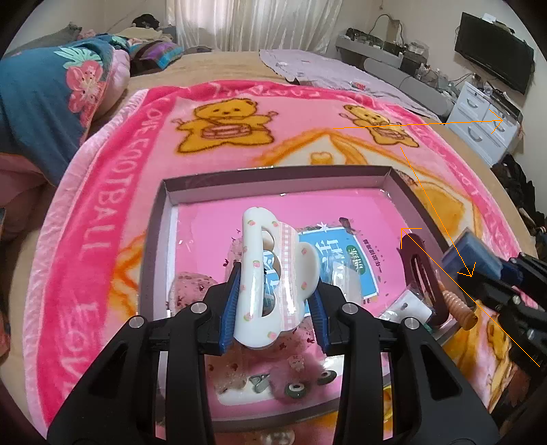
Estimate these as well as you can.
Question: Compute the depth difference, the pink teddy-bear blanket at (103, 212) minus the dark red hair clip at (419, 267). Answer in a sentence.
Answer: I'd say 2.9 centimetres.

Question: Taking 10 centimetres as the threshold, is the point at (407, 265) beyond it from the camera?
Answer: yes

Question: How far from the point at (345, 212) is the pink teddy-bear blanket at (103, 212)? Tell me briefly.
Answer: 31.2 centimetres

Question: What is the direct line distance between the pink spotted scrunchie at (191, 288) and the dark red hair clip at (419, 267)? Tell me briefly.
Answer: 21.6 centimetres

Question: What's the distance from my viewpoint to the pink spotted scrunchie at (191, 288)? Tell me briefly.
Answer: Roughly 12.7 centimetres from the viewpoint.

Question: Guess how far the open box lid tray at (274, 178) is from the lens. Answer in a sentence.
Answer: It's roughly 23.9 centimetres from the lens.

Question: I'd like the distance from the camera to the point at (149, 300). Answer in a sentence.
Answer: The depth is 13.3 centimetres.

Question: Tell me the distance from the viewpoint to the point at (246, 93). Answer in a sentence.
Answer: It's 45.3 centimetres away.

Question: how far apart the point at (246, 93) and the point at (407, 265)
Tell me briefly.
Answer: Around 49.1 centimetres, point to point.

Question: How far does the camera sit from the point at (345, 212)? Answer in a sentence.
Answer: I'd estimate 24.5 centimetres.

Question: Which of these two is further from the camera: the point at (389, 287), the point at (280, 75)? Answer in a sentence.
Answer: The point at (280, 75) sits farther back.

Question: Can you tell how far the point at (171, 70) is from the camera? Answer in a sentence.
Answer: It's roughly 71.3 centimetres from the lens.

